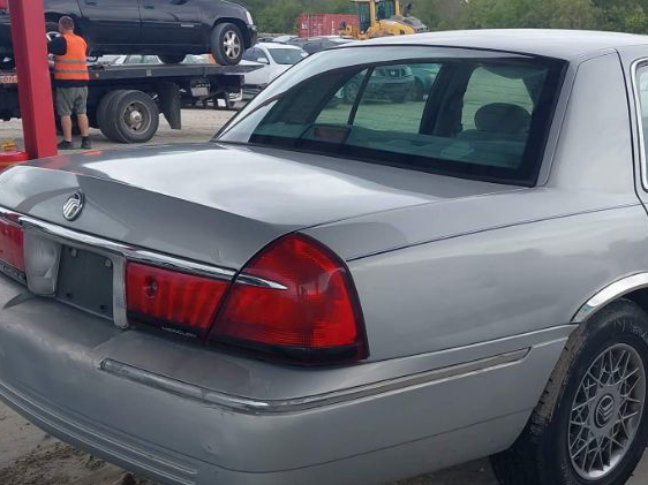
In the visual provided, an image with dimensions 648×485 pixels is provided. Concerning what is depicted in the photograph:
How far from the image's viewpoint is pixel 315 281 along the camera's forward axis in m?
2.39

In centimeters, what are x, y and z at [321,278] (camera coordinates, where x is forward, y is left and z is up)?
(240, 1, -9)

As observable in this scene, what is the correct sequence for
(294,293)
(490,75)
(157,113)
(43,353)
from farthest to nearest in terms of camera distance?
(157,113)
(490,75)
(43,353)
(294,293)

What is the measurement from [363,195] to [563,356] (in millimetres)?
793

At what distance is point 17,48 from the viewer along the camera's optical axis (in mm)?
10128

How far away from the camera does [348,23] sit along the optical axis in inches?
1822

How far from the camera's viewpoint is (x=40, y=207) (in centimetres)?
306

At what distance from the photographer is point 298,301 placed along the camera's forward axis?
93.7 inches

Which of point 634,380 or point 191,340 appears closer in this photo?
point 191,340

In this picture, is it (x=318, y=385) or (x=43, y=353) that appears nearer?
(x=318, y=385)

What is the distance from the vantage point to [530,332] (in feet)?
9.15

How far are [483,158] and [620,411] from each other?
1.00 metres

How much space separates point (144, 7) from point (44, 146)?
20.0 ft

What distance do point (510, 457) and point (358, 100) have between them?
4.53 feet

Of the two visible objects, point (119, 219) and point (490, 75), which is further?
point (490, 75)

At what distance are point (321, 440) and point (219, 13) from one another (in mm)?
15244

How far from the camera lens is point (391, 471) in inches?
103

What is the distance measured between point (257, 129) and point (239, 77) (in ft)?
42.7

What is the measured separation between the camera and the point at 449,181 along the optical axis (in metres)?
3.01

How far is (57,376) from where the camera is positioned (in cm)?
278

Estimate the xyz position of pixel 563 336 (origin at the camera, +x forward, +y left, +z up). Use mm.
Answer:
(2882, -704, -277)

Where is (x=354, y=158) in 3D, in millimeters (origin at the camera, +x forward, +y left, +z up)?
(3355, -104, 278)

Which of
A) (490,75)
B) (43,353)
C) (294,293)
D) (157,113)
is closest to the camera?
(294,293)
